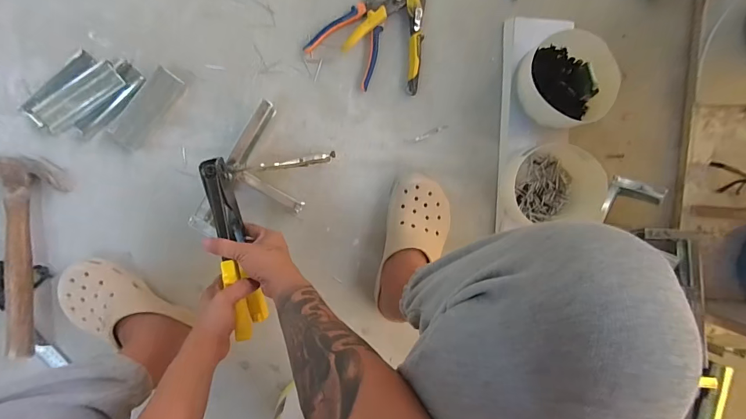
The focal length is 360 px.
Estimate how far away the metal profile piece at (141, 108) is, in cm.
60.5
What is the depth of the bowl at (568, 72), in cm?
63.4
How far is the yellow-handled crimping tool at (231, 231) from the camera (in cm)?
51.5
